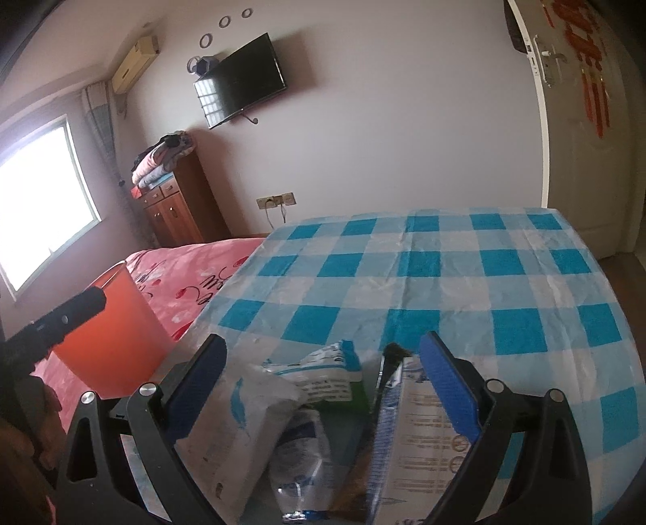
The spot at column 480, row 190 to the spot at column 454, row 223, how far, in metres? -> 1.11
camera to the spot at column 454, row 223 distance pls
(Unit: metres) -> 0.36
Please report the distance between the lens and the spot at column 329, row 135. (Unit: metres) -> 1.34
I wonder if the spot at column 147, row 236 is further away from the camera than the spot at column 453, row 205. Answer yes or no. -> yes
